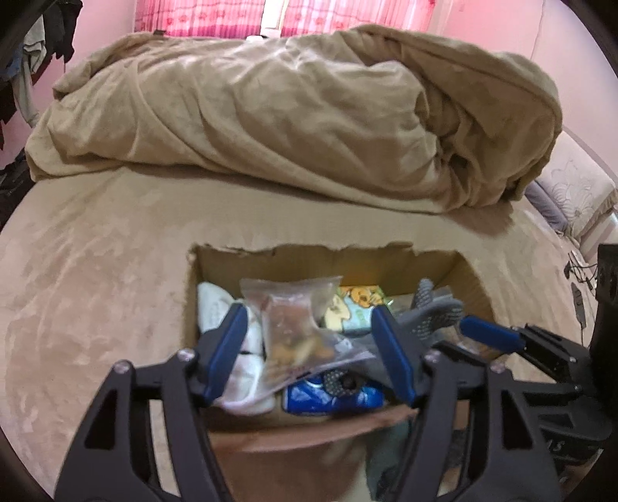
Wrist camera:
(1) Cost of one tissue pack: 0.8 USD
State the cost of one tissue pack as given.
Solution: One tissue pack costs 0.8 USD.
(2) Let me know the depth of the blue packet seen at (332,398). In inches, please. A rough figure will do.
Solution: 5 in
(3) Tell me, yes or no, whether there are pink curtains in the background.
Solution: Yes, there are pink curtains at the top of the photo.
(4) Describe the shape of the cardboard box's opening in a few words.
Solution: Roughly rectangular
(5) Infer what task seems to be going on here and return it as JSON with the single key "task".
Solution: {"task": "sorting or packing small items in a cardboard box on a bed"}
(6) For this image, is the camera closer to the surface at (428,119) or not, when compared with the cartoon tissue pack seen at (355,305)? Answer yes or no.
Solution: no
